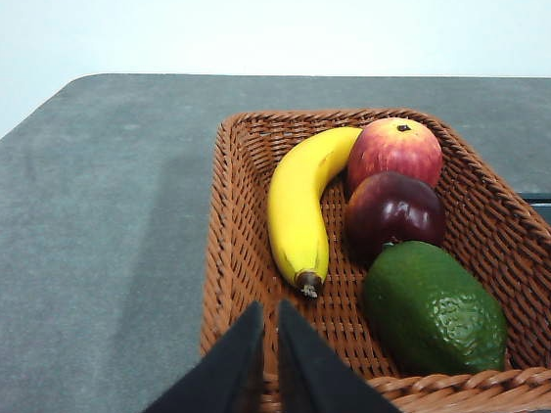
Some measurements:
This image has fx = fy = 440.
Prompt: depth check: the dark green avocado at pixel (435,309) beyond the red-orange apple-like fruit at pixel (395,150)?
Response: No

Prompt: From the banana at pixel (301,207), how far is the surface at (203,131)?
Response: 263mm

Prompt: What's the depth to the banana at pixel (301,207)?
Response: 299mm

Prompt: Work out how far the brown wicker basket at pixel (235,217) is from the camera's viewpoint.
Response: 269mm

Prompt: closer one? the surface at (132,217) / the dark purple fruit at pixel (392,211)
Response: The dark purple fruit at pixel (392,211)

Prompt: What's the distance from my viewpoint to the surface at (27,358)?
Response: 251mm

